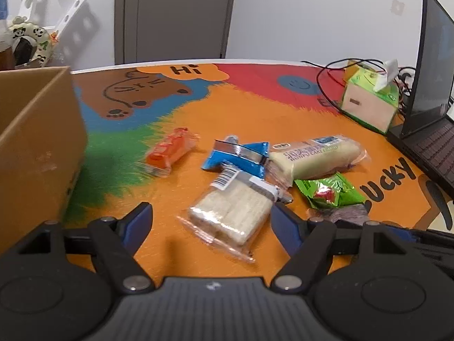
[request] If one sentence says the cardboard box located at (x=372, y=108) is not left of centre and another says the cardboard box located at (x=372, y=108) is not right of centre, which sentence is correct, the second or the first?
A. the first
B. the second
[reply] A. the first
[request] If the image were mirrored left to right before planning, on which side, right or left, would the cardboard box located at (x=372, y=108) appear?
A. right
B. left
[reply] B. left
